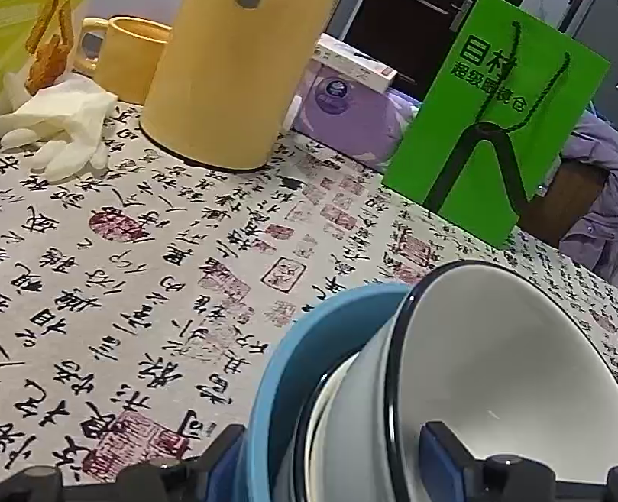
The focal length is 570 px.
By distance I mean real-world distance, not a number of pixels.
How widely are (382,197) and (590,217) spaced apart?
839 mm

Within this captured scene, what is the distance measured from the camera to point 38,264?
1.081 feet

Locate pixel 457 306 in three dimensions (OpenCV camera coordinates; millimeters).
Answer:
(41, 15, 153)

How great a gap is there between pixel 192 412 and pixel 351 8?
468.7 cm

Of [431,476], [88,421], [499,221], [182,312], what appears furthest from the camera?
[499,221]

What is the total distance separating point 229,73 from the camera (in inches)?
19.30

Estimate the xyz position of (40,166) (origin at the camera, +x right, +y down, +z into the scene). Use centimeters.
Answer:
(-21.1, -6.9, 41.2)

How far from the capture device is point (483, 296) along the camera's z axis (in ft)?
0.508

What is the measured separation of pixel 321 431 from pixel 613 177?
131.9cm

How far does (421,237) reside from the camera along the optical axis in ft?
1.987

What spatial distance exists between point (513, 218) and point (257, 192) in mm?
323

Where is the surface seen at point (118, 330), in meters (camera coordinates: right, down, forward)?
(-0.110, 0.044, 0.314)

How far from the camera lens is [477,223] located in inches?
26.77

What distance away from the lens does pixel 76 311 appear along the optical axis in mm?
312

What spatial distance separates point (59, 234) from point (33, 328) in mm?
95

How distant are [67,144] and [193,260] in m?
0.159

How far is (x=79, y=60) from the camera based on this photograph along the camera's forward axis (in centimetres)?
60.5

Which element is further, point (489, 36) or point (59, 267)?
point (489, 36)

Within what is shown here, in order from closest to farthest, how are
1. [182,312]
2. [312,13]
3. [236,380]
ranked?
[236,380] < [182,312] < [312,13]

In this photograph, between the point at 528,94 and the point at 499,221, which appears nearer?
the point at 528,94

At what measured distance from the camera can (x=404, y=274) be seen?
20.30 inches

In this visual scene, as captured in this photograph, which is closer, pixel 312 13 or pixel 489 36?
pixel 312 13

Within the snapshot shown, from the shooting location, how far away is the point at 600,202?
4.036ft
